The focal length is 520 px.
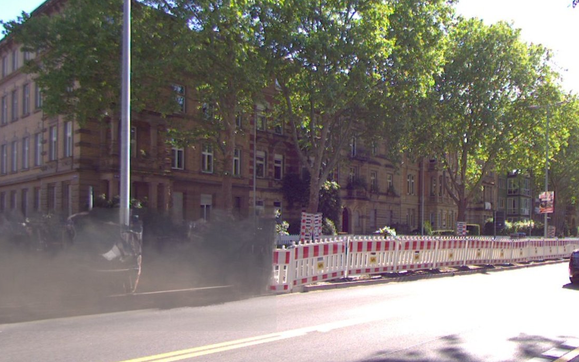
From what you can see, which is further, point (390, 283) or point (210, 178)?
point (210, 178)

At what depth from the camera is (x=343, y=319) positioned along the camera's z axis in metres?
7.65

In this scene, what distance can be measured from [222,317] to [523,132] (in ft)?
153

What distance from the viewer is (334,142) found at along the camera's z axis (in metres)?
40.7

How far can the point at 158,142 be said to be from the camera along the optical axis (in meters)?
35.6

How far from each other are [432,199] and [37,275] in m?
49.2

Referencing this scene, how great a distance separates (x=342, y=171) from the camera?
1986 inches

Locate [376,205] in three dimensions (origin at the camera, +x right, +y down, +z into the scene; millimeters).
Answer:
(9393, 2484, 54769)

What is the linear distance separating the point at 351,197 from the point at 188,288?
40.6 meters

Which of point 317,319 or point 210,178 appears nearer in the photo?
point 317,319

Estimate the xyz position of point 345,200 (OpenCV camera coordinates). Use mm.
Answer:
(5487, 1845, 50220)

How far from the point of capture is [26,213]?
3823 cm

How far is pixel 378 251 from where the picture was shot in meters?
14.0

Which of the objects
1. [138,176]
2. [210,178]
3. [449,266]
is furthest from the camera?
[210,178]

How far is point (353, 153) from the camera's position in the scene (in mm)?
50199

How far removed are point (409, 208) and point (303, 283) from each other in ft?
165

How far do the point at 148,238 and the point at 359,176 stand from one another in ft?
84.6

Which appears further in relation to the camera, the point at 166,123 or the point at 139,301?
the point at 166,123

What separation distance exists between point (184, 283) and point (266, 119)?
27228 millimetres

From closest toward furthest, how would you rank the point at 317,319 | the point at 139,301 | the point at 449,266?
the point at 317,319, the point at 139,301, the point at 449,266

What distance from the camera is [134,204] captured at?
3037 centimetres

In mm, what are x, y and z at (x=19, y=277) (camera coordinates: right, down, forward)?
(-8370, 2946, 17125)

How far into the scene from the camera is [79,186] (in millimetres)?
31621
